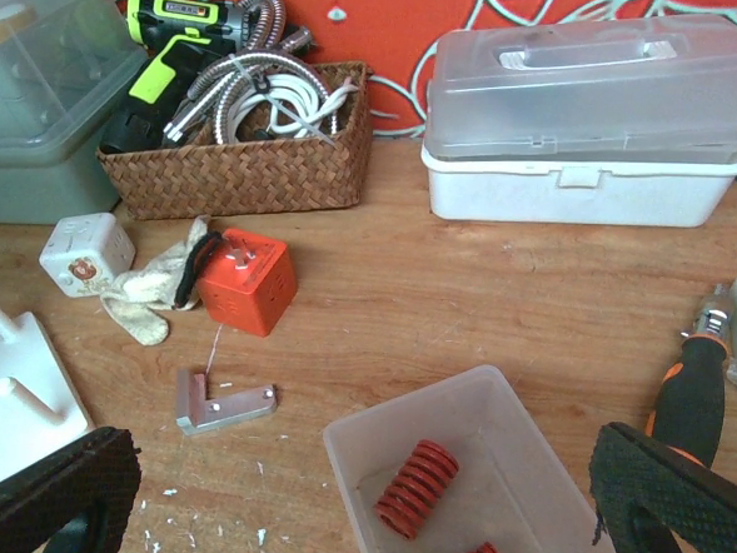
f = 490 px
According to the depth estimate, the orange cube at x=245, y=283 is 370 millimeters from the camera.
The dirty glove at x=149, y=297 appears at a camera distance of 394 millimeters.
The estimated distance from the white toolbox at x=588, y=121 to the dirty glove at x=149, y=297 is 382 millimeters.
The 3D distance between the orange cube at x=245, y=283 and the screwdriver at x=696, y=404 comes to 311 millimeters.
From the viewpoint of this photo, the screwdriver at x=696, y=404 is 296 millimeters away.
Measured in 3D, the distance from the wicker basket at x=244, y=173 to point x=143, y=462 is 270 millimeters.
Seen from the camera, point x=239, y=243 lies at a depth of 397 millimeters.
